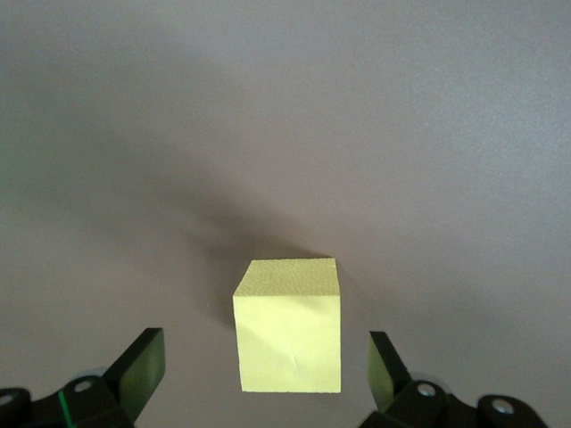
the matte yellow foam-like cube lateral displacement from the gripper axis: right 0.4 inches
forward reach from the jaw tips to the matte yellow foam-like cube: 1.1 inches
